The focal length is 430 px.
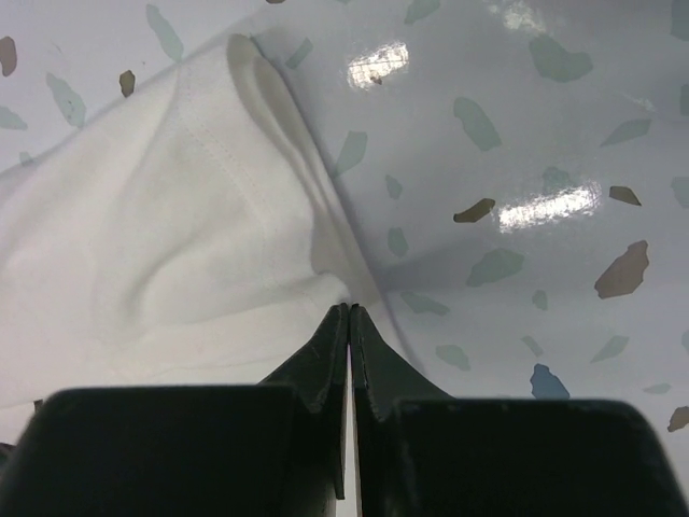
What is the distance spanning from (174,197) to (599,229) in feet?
0.474

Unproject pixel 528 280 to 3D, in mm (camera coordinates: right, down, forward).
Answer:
(62, 5, 149)

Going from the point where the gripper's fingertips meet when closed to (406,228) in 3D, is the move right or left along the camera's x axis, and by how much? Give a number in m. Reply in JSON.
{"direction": "right", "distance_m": 0.020}

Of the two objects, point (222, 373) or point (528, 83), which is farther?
point (222, 373)

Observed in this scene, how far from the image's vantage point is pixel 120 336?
0.188 metres

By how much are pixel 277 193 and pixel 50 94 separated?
0.316ft

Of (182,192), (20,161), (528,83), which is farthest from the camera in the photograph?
(20,161)

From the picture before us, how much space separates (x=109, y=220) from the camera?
163mm

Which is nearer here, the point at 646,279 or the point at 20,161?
the point at 646,279

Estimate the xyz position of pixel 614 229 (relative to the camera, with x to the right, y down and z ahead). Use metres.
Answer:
(0.084, -0.011, 0.136)

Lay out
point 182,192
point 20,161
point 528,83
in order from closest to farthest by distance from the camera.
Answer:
point 528,83 → point 182,192 → point 20,161

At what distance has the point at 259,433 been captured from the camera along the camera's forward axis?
0.032 metres

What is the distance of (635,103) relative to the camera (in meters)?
0.120

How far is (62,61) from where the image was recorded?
0.149m

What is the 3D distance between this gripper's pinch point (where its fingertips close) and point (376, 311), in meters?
0.019

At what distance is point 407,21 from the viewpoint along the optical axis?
123 mm

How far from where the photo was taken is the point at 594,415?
0.106 feet

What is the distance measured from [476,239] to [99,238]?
5.75 inches

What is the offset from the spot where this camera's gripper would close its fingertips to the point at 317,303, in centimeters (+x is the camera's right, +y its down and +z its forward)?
(-1.3, -0.3, 1.4)

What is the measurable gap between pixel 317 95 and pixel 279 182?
31mm

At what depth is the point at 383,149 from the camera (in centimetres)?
14.0

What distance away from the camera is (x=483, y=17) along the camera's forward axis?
0.119 metres

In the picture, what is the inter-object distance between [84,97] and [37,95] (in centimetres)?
2.0

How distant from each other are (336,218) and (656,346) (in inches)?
4.83

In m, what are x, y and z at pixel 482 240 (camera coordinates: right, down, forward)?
(0.045, -0.008, 0.146)

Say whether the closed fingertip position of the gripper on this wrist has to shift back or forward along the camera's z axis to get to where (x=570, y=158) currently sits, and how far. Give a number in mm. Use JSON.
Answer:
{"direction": "back", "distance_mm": 20}
